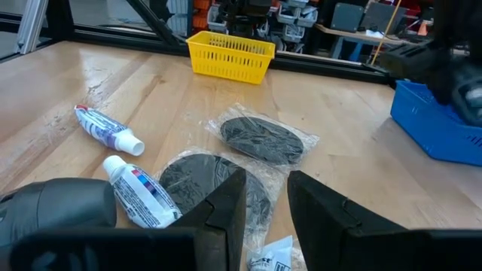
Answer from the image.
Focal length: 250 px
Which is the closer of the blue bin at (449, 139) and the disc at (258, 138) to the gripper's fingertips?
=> disc
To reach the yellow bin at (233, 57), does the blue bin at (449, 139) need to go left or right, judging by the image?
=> left
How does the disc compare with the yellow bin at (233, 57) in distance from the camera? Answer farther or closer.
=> closer
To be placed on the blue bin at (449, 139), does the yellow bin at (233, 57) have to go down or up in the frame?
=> down
